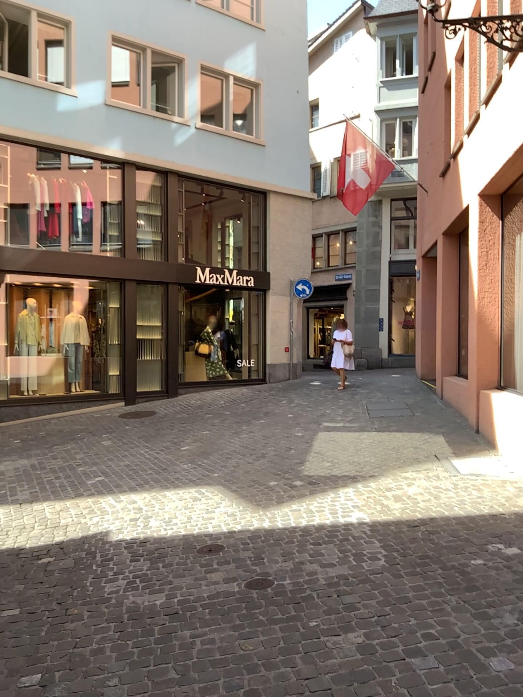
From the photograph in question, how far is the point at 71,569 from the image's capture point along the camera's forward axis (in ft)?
13.1

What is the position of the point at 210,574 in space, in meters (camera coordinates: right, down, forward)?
(-0.34, 1.46, 3.72)

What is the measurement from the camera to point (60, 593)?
3.60 metres

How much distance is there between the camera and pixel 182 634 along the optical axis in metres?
2.96

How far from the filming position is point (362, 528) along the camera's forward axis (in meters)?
4.38

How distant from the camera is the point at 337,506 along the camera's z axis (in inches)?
195

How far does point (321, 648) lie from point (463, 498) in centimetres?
262

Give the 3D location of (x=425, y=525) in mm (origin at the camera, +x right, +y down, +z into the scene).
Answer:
(1208, 1333, 4324)

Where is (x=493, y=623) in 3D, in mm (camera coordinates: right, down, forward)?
(1132, 1362, 2855)

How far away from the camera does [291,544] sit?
13.6 ft

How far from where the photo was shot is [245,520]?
190 inches

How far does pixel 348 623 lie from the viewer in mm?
2943

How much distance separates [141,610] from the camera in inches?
129

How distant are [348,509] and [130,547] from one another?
1.79 meters
